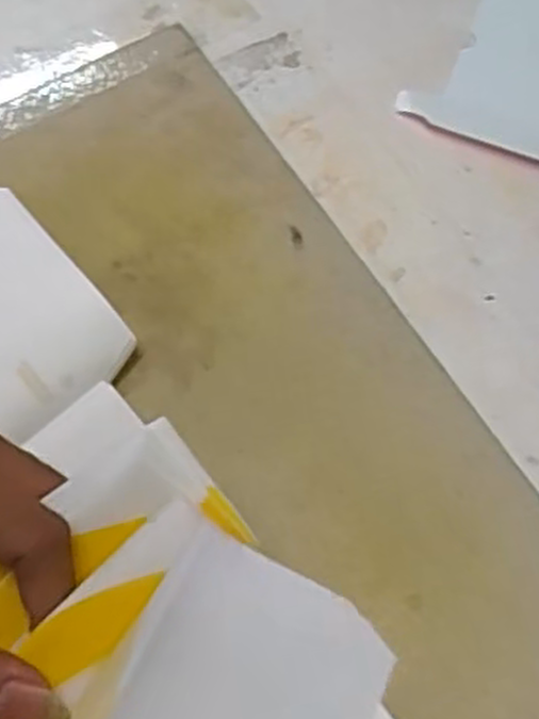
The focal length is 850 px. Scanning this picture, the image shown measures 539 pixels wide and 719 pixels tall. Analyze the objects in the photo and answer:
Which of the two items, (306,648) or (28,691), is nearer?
(306,648)

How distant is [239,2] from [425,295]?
0.182 meters

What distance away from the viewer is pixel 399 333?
0.358 m

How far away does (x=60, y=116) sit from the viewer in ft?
1.310

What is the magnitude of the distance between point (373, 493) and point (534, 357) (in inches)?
3.60

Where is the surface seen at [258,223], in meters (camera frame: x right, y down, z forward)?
(-0.005, -0.060, 0.372)

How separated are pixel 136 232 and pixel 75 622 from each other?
0.591 ft

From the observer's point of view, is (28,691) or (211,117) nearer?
(28,691)

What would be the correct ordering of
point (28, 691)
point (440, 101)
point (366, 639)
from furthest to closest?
point (440, 101)
point (28, 691)
point (366, 639)

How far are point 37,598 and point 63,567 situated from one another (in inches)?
0.45

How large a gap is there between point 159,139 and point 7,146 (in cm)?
7.3

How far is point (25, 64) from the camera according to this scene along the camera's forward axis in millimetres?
409

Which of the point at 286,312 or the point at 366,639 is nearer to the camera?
the point at 366,639

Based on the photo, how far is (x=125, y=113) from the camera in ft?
1.296

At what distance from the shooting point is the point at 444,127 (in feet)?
1.290

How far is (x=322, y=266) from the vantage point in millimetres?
367

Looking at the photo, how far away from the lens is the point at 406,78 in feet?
1.326

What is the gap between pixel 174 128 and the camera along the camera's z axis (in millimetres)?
391

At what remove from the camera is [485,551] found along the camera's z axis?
32.8 centimetres

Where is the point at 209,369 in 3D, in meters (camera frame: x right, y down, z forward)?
(-0.025, 0.004, 0.353)

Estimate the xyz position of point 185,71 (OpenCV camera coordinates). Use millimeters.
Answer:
(-40, -139, 404)

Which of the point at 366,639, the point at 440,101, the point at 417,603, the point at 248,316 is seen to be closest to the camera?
the point at 366,639

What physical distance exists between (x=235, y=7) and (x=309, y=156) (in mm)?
95
